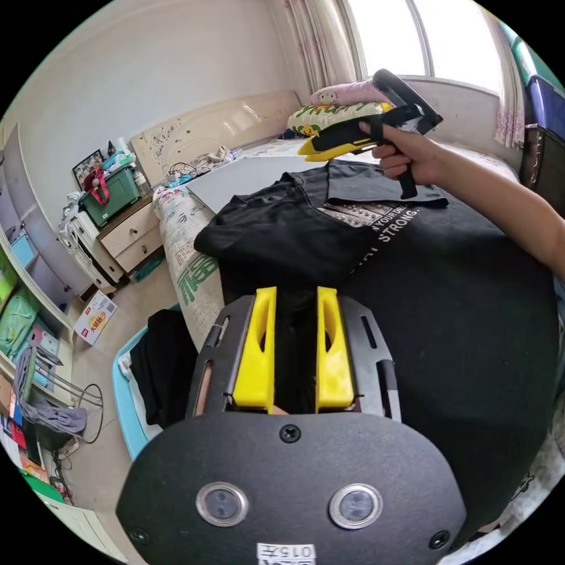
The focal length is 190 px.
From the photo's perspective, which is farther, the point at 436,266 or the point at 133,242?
the point at 133,242

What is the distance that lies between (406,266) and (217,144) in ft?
8.39

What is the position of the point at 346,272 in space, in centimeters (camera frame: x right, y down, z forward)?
(8.5, -1.4, 23.9)

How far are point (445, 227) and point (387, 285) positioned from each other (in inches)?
7.72

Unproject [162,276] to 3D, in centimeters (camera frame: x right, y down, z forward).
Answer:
(-111.4, -6.2, 155.3)

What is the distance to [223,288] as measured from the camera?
0.963 ft

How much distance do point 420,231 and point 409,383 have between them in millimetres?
253

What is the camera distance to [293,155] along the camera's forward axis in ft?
3.41

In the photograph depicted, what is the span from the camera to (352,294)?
0.722 ft

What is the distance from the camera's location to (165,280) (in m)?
1.50

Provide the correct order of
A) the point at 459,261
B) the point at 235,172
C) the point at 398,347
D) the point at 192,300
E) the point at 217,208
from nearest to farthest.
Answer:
the point at 398,347 < the point at 459,261 < the point at 192,300 < the point at 217,208 < the point at 235,172

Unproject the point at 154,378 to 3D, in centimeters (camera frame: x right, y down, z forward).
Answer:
(-39.4, 28.7, 45.4)

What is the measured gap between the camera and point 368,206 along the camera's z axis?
0.35 metres

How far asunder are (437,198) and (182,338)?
0.79m

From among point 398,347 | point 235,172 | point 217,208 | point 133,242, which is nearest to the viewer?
point 398,347

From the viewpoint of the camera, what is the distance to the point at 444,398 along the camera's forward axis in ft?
0.36

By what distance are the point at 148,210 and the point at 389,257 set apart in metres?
1.89

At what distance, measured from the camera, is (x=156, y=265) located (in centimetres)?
166.9

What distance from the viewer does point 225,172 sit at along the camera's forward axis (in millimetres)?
1095

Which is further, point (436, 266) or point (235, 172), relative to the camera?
point (235, 172)

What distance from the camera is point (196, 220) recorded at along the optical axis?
0.62 meters

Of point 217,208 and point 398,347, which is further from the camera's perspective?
point 217,208

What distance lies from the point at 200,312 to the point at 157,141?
7.887 feet
